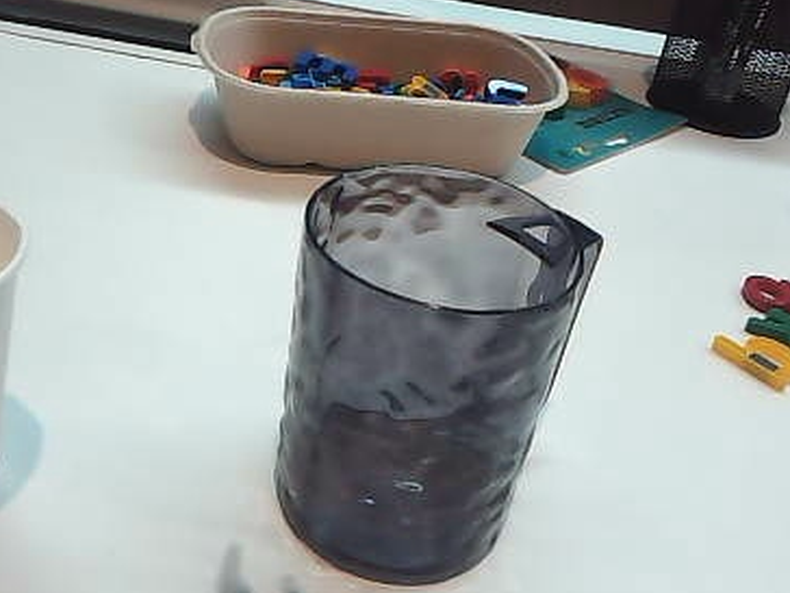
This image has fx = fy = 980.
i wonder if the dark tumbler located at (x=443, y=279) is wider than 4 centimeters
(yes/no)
Yes
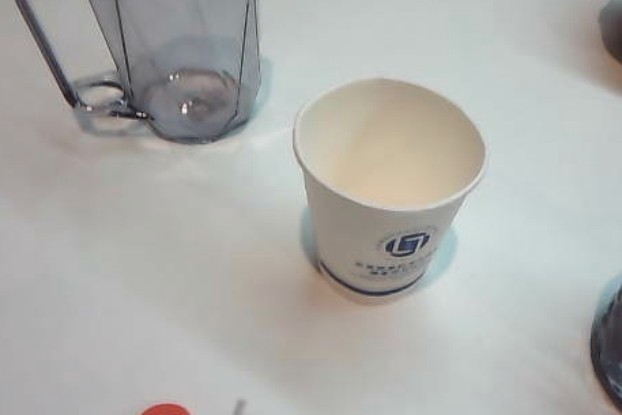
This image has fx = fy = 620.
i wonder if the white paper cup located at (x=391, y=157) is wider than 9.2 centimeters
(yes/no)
No
